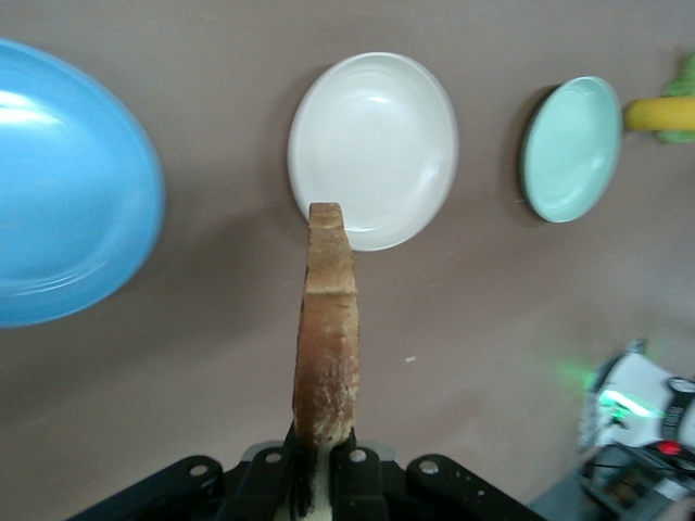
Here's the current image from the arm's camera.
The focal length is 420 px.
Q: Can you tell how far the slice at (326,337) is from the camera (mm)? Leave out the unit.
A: 116
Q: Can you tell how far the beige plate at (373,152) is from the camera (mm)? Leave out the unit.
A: 448
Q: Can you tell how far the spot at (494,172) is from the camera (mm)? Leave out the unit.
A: 557
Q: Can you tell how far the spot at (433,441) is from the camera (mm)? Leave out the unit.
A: 660
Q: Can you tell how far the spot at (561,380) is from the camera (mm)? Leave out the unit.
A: 811
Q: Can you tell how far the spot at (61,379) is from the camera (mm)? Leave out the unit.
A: 368
